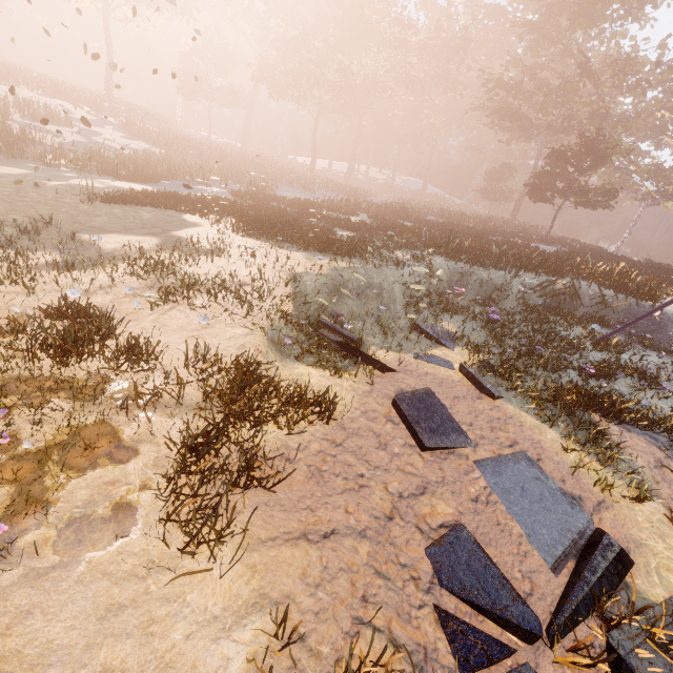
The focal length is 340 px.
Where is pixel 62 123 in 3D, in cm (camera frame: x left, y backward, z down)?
(2340, -2875, -1819)

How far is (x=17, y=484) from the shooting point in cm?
355

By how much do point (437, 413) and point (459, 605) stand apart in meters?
3.23

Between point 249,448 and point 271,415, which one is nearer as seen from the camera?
point 249,448

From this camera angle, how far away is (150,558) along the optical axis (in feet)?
10.4

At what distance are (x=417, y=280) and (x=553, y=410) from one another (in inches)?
277

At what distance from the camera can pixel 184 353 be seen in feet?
18.9

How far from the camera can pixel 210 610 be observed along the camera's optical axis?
113 inches

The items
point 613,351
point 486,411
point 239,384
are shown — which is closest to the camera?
point 239,384

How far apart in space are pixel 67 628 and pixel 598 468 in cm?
736

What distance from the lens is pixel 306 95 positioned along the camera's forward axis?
43.2m

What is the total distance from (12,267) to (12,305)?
139cm

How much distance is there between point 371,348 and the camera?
845 centimetres

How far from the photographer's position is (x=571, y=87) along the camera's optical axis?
108 ft

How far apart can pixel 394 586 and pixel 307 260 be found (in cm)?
932

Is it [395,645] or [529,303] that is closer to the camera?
[395,645]

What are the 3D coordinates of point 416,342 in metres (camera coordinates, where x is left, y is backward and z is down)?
(-2.13, -8.92, 0.15)

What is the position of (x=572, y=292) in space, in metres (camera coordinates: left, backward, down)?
(-10.08, -14.38, -1.86)

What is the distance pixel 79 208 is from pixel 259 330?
35.6 feet

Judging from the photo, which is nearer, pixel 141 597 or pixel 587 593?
pixel 141 597

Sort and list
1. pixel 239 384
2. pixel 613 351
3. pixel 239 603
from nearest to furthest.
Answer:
pixel 239 603, pixel 239 384, pixel 613 351

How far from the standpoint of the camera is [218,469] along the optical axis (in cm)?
413

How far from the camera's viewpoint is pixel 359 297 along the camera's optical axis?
10484 mm
